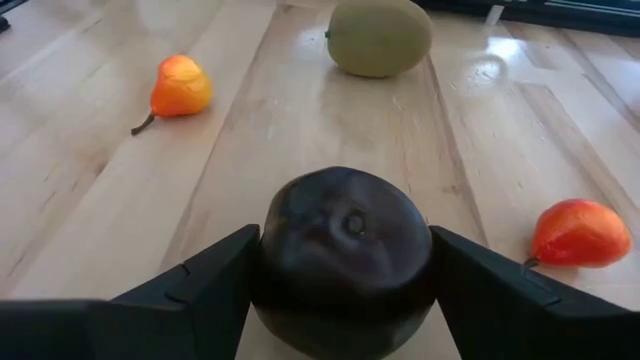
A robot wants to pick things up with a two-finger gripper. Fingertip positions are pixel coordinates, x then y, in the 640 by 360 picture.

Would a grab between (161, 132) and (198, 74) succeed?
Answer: Yes

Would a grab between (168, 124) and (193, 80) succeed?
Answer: Yes

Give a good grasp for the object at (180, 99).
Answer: [[131, 128], [222, 78]]

